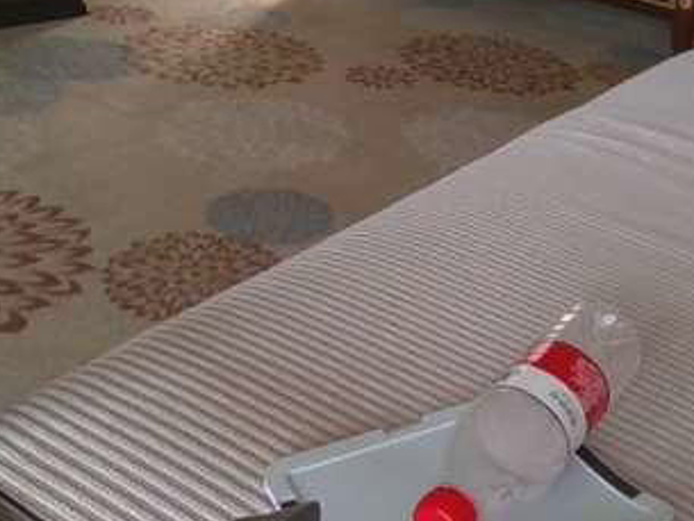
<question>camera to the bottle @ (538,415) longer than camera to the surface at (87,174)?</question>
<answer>No.</answer>
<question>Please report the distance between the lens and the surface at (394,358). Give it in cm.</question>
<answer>Looks like 64.0 cm.</answer>
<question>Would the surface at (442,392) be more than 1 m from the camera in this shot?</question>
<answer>No.</answer>
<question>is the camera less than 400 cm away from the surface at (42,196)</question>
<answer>Yes.</answer>
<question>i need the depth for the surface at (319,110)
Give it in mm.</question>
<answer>The surface at (319,110) sits about 2291 mm away.</answer>
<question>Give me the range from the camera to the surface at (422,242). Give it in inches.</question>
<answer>Around 31.4 in.</answer>
